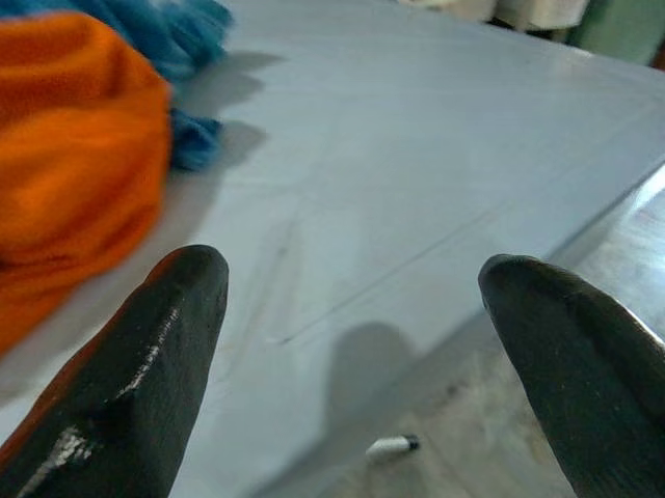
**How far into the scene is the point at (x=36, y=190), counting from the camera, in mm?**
About 133 mm

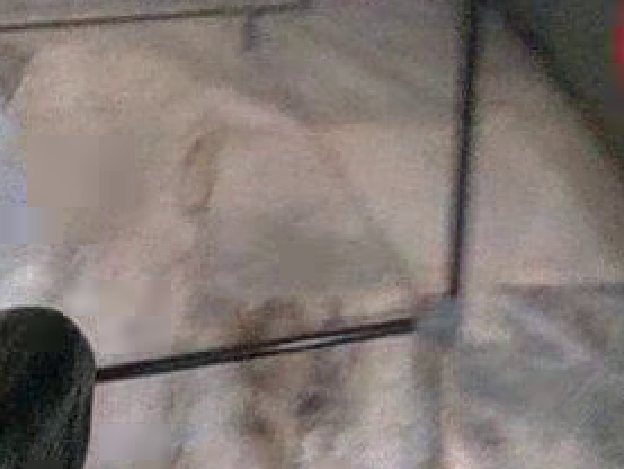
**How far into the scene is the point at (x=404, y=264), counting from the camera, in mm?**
About 1084 mm

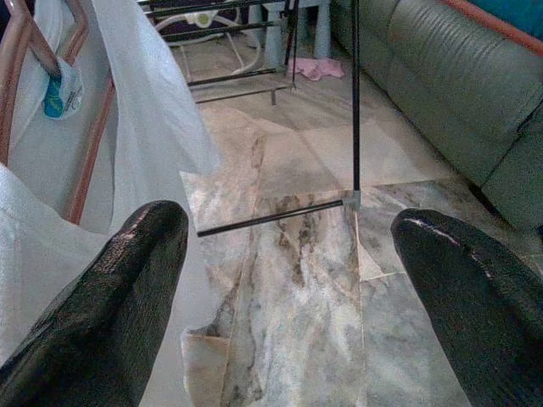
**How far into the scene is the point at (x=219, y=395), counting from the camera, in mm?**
About 716 mm

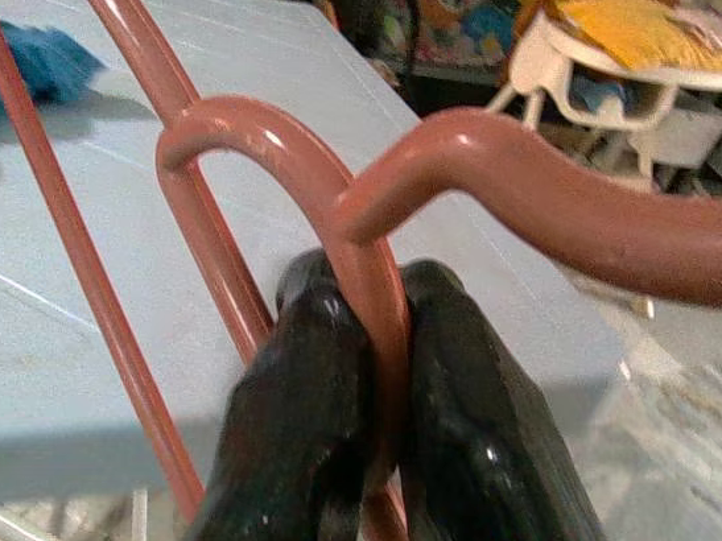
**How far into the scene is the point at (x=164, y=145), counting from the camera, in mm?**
About 87 mm

